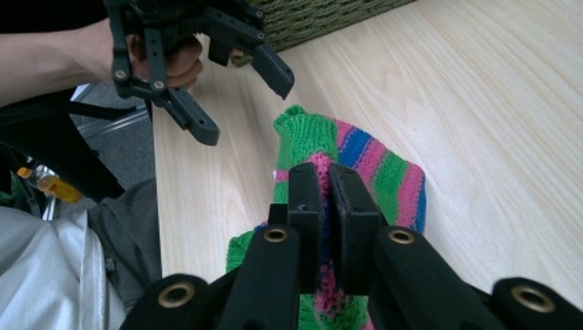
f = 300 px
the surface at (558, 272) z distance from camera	18.5 centimeters
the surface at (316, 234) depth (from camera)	7.9 centimeters
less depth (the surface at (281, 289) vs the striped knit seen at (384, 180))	the surface at (281, 289)
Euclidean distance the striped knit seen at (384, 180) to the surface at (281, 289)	17.0 centimeters
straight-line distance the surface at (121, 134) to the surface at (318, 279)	136.3 centimeters
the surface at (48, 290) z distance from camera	28.7 centimeters
